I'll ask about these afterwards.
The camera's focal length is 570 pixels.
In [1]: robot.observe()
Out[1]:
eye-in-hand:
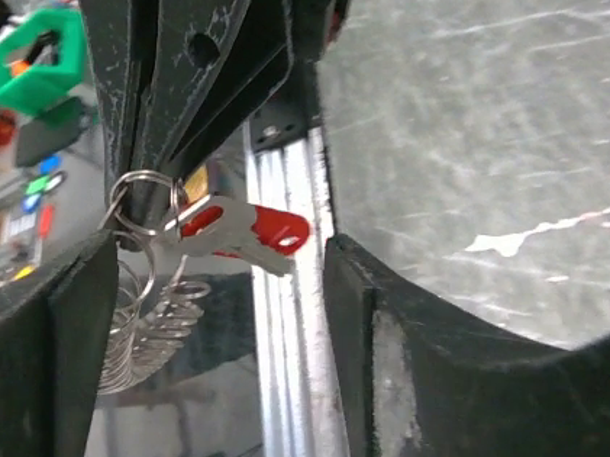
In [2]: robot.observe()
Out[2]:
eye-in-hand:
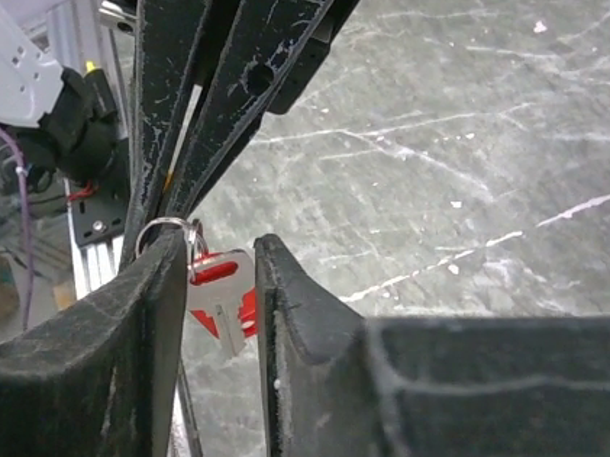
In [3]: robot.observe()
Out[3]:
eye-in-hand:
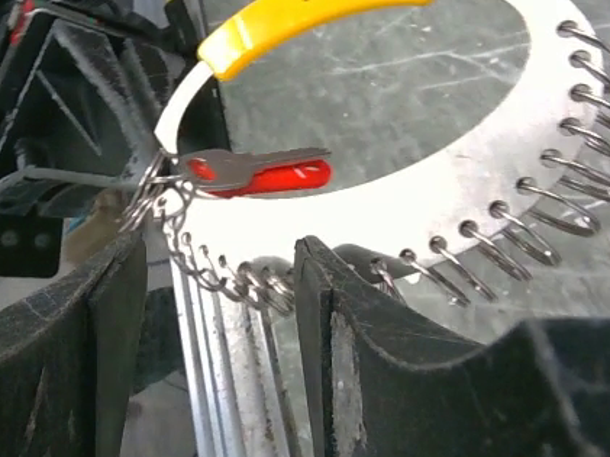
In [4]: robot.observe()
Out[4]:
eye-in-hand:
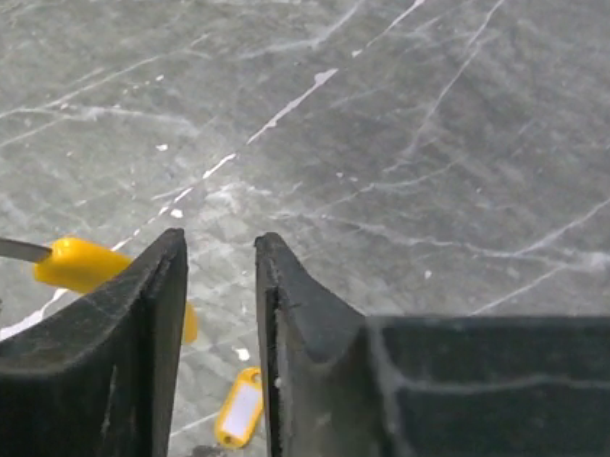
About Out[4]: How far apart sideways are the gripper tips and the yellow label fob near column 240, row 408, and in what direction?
0.2cm right
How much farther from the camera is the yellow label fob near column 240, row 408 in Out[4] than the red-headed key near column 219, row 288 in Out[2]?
16.4cm
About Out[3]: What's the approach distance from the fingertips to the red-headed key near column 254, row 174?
about 3.3cm
